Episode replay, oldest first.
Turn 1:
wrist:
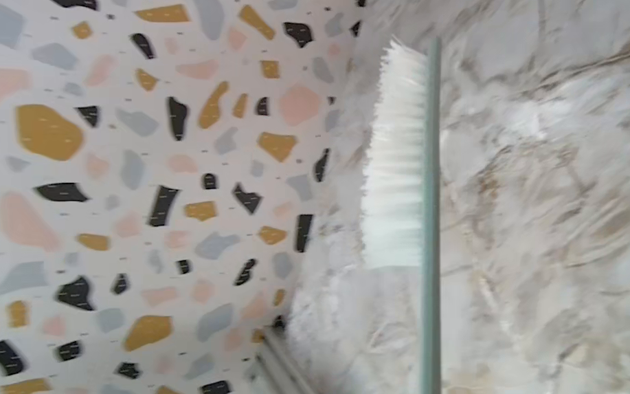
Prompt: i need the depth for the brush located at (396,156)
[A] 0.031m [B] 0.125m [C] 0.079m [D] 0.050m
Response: B

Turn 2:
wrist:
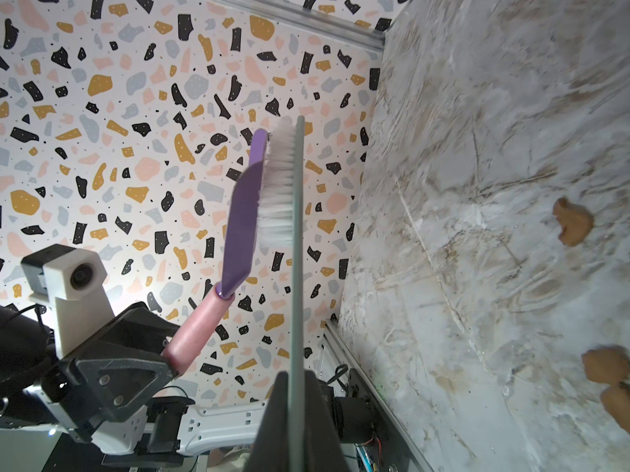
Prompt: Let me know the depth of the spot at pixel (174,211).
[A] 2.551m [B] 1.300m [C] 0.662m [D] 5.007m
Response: C

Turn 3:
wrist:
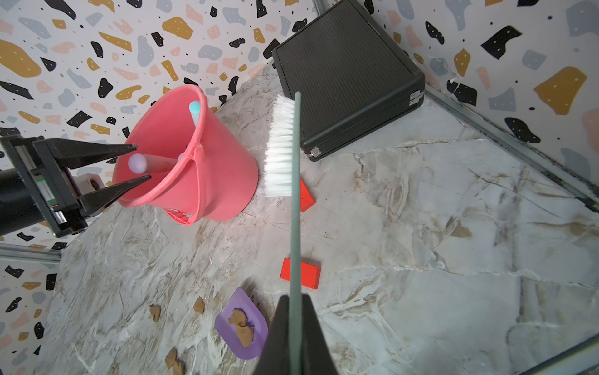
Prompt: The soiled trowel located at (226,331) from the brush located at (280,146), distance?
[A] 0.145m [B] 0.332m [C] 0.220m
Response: B

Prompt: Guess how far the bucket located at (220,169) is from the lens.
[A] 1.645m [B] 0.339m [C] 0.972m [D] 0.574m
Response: B

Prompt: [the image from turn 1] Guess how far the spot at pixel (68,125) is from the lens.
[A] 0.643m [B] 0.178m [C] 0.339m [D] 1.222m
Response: A

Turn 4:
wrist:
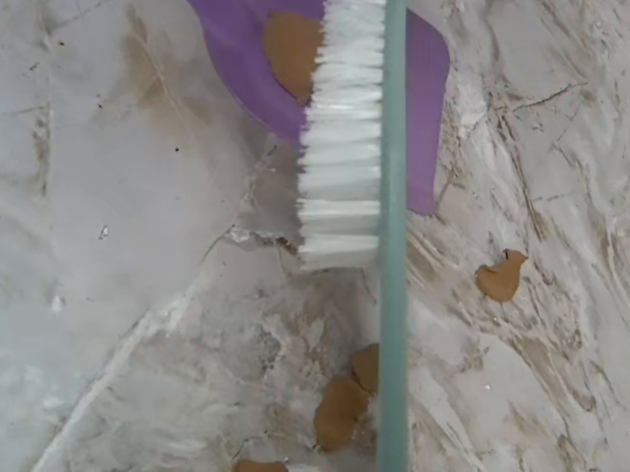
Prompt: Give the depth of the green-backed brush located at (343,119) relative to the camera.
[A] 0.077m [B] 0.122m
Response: B

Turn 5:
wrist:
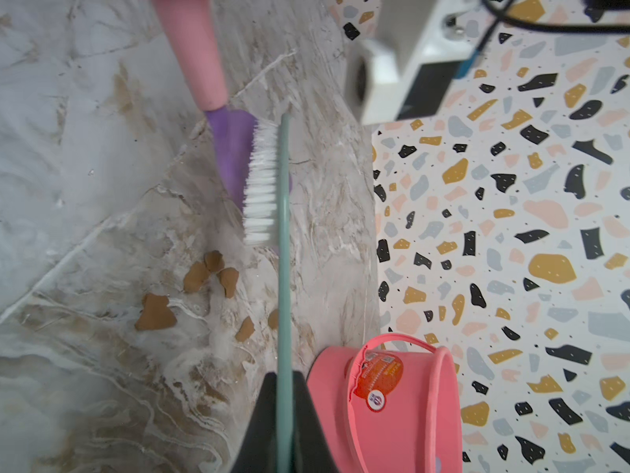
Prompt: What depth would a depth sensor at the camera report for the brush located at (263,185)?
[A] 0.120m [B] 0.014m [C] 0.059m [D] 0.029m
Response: A

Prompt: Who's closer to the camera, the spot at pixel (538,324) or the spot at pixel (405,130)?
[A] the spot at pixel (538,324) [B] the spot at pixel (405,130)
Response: A

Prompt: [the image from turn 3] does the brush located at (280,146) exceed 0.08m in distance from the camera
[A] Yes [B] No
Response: A

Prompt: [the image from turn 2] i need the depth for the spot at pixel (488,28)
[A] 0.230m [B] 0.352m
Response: B

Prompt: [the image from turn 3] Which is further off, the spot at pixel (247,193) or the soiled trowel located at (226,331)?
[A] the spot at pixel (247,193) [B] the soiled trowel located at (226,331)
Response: A

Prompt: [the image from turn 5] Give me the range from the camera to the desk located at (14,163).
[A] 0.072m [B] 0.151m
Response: B

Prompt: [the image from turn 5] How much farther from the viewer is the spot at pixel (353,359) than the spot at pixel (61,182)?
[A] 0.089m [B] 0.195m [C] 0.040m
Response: B

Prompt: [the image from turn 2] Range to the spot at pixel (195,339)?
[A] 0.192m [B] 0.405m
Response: A

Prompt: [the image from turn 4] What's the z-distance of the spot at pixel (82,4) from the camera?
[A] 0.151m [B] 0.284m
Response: B

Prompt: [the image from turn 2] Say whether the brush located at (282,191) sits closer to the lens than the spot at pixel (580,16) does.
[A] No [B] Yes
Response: B

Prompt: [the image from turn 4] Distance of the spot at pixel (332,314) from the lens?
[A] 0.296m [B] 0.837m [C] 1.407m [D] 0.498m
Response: A

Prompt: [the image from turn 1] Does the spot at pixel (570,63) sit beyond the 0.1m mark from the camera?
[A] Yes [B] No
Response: A

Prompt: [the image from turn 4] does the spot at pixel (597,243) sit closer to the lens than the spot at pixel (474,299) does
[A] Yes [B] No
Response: B

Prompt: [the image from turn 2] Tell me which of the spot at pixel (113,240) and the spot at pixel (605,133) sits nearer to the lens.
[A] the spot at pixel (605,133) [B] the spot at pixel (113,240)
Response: A

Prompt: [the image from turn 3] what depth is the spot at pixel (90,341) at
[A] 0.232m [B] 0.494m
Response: B

